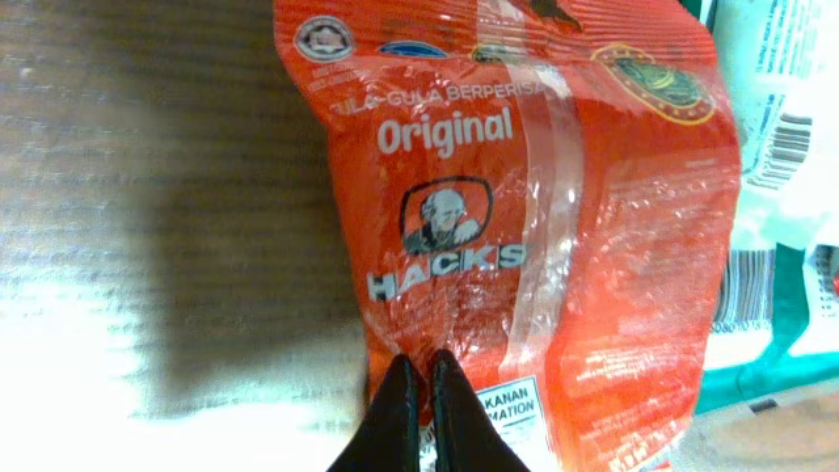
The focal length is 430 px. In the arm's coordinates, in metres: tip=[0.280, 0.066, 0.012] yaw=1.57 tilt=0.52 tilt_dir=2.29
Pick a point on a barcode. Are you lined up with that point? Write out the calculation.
Barcode: pixel (743, 307)
Spot straight below the gripper: (381, 354)
Gap right in the image ≈ 0.137 m
Gap up in the image ≈ 0.002 m
Image right, in the arm's axes = (cos(yaw), sin(yaw)) = (cos(1.57), sin(1.57)) = (0.001, 1.000)
Image up, in the arm's axes = (-sin(yaw), cos(yaw)) = (-1.000, 0.001)
Move = gap right × image right + gap up × image up = 0.137 × (0.001, 1.000) + 0.002 × (-1.000, 0.001) = (-0.002, 0.137) m
Goal = tip + move = (0.280, 0.066) + (-0.002, 0.137) = (0.278, 0.203) m
Distance to move = √((-0.002)² + 0.137²) = 0.137 m
Lined up (within 0.02 m)? 0.137 ≥ 0.02, so no
